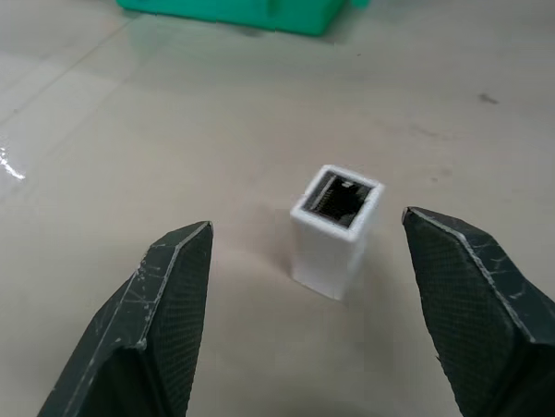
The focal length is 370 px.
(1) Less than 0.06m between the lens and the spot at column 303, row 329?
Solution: no
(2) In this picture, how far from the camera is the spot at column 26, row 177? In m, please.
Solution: about 0.163m
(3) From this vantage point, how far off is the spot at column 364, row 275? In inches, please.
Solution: about 4.7in
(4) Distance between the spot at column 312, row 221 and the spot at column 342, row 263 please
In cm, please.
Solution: about 1.5cm
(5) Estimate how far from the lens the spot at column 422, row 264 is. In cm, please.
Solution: about 8.9cm
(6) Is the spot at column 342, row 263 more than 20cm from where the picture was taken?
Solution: no
